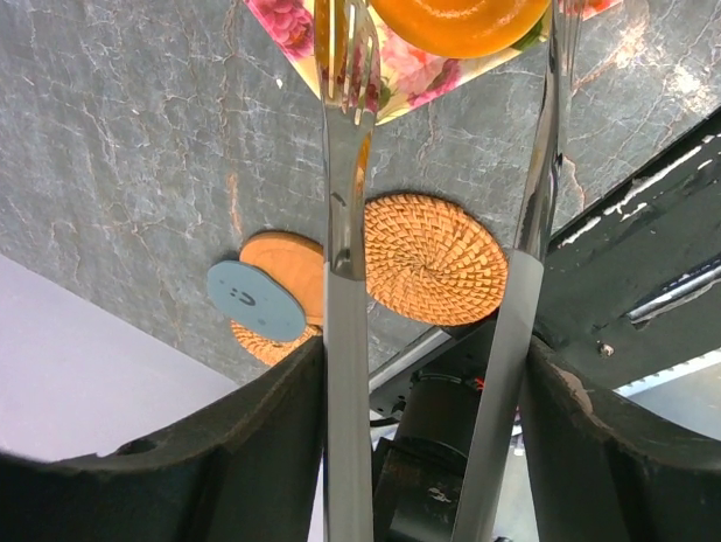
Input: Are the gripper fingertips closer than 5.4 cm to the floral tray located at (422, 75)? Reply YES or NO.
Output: NO
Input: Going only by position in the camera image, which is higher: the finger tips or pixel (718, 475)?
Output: the finger tips
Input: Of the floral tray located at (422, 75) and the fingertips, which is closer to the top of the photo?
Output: the floral tray located at (422, 75)
